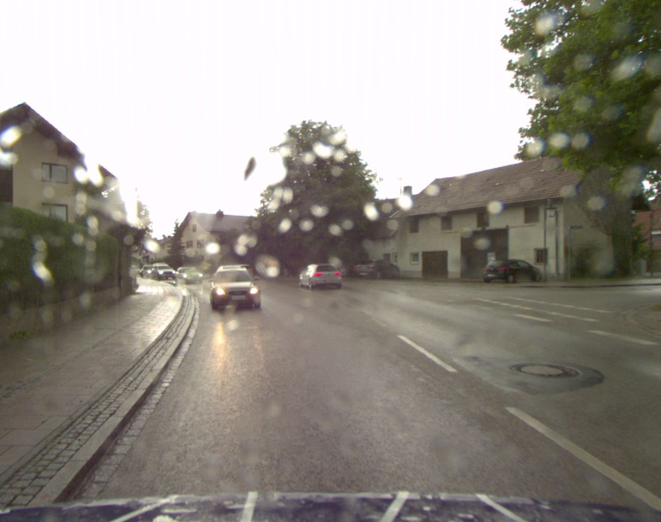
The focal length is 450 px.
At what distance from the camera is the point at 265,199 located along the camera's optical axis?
45413 mm

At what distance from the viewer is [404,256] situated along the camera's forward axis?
1592 inches

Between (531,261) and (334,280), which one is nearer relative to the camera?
(334,280)

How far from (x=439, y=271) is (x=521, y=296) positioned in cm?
1871

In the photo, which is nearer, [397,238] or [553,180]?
[553,180]

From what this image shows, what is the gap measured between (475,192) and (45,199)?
32237 millimetres

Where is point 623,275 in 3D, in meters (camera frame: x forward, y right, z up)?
(35.85, 20.18, -1.04)

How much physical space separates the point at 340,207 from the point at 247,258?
18.5 meters

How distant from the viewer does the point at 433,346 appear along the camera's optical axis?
8.89 m

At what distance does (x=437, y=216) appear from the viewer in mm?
37787

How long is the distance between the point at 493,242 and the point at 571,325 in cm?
2386

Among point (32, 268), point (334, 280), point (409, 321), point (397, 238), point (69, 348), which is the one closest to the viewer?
point (69, 348)

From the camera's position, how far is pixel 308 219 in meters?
39.7

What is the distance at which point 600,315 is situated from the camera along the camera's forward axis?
13.0 meters

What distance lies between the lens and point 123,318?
12.2 metres

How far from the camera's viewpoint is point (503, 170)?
38.5 meters

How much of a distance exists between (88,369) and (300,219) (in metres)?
33.9

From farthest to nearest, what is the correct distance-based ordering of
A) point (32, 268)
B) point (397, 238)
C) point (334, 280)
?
point (397, 238)
point (334, 280)
point (32, 268)

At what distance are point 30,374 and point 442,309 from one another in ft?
39.6

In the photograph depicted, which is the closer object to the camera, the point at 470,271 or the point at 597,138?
the point at 597,138

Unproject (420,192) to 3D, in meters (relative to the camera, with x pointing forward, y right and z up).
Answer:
(42.48, 7.69, 6.13)

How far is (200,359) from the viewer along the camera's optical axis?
301 inches

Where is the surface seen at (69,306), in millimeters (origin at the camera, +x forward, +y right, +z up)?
(10882, -7005, -1225)
